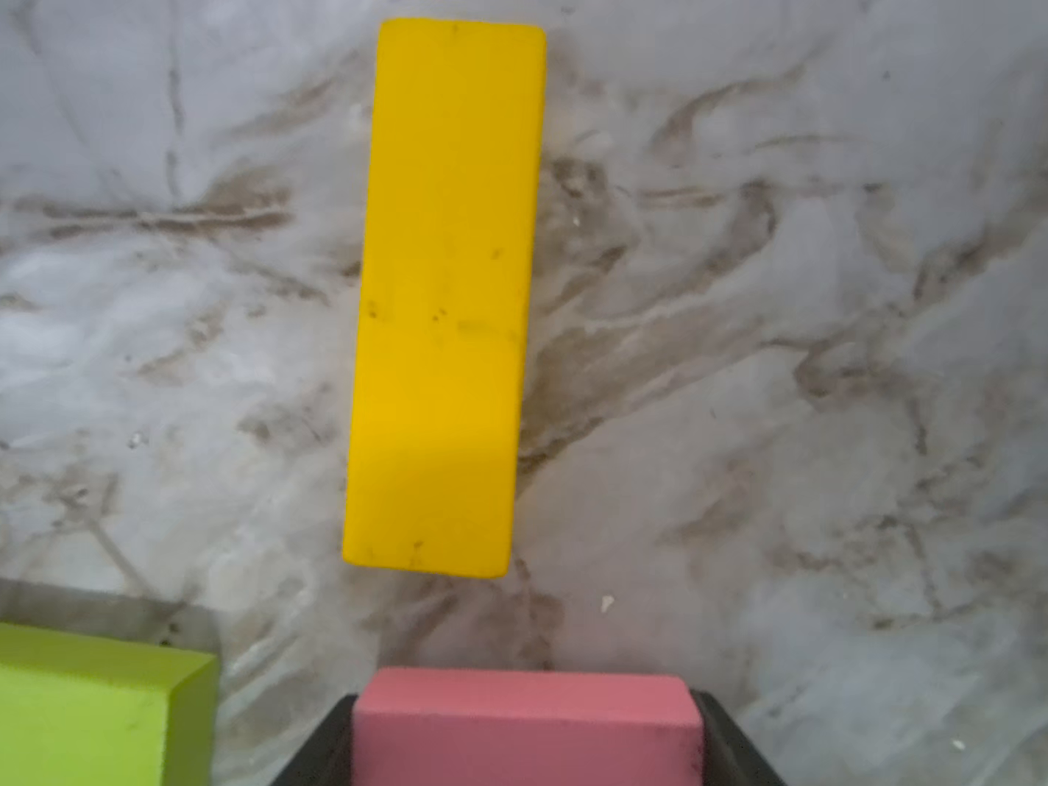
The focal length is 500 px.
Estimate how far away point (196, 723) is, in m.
0.098
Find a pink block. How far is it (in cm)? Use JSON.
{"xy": [517, 734], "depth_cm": 8.0}
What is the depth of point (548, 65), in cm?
9.9
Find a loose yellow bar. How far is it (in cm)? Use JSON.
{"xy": [445, 296], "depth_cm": 8.8}
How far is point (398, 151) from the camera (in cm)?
8.7
